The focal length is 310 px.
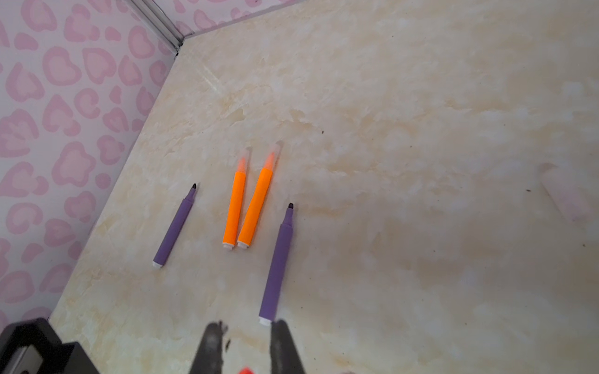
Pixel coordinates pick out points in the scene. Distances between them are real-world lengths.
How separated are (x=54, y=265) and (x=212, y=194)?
0.414 m

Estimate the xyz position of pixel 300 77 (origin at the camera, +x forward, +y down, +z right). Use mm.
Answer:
(458, -152, 0)

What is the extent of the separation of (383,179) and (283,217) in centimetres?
11.7

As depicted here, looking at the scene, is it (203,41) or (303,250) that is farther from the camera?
(203,41)

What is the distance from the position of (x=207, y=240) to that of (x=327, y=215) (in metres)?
0.168

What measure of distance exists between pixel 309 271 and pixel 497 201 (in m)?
0.173

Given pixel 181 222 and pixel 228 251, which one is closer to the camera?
pixel 228 251

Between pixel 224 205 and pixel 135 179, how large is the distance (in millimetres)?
240

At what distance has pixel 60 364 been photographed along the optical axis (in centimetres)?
11.8

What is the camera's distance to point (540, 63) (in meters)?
0.324

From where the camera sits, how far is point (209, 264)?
1.289 ft

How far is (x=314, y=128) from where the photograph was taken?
1.336 ft

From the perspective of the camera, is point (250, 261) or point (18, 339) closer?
point (18, 339)

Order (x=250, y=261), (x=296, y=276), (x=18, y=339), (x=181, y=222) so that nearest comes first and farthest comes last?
(x=18, y=339) → (x=296, y=276) → (x=250, y=261) → (x=181, y=222)

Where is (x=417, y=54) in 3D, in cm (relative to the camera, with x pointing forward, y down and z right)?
(38.6, -14.6, 13.4)

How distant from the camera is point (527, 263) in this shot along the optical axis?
270 millimetres

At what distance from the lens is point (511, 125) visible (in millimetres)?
313

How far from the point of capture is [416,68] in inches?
14.94

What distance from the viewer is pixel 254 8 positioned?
0.607 meters

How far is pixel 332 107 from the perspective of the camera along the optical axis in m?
0.409

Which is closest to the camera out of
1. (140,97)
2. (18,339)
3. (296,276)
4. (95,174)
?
(18,339)

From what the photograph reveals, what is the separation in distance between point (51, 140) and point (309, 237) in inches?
21.53

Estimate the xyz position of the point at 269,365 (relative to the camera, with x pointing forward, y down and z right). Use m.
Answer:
(0.315, 0.162, -0.032)
